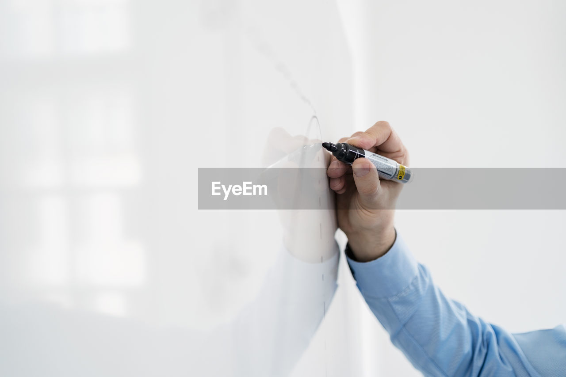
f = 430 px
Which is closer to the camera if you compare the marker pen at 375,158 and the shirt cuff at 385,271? The marker pen
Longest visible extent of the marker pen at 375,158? 10.6 cm
